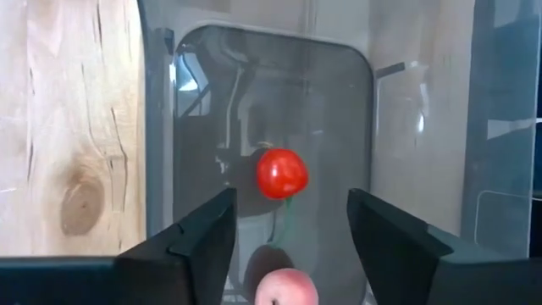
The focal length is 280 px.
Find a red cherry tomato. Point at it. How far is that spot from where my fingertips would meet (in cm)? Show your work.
Where the fingertips would meet: at (298, 203), depth: about 11.0 cm
Red cherry tomato: at (283, 173), depth: about 13.6 cm
Forward = object depth - fingertip depth = 13.6 - 11.0 = 2.6 cm
Right of the fingertips: about -0.5 cm
Down from the fingertips: about -1.0 cm
Straight-line distance = sqrt(forward^2 + right^2 + down^2) = sqrt(2.6^2 + (-0.5)^2 + (-1.0)^2) = 2.8 cm
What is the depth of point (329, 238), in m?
0.173
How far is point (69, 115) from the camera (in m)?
0.128
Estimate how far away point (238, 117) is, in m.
0.153
